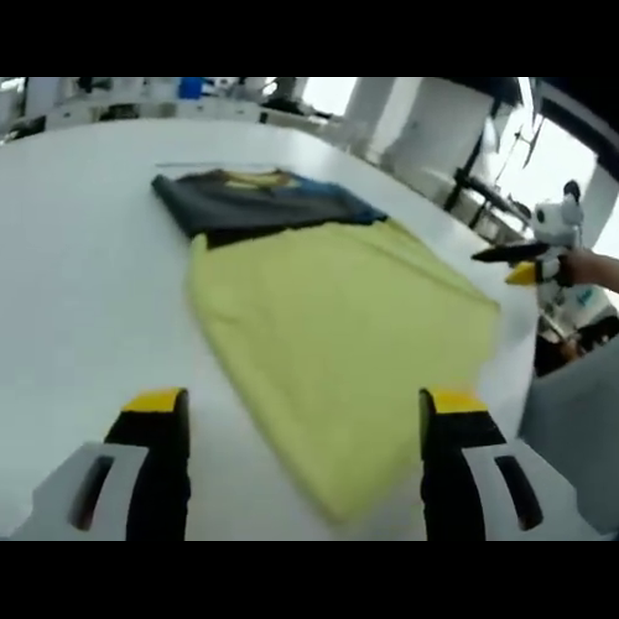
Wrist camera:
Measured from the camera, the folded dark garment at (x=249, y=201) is 308mm away.
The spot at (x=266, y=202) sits 319mm from the camera.
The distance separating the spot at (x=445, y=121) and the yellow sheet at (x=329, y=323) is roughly 5213mm.
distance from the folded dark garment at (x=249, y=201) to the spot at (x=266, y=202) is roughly 24mm
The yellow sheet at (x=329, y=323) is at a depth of 208mm.
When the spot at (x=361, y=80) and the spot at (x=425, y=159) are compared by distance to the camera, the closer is the spot at (x=361, y=80).
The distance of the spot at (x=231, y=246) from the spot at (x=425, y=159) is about 5048mm.
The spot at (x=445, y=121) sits 3391mm from the camera.
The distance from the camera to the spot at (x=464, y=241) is 525mm.
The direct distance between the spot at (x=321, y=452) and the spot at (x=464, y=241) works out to 577mm.
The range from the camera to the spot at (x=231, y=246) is 237mm.
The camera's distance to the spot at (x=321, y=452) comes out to 134mm.
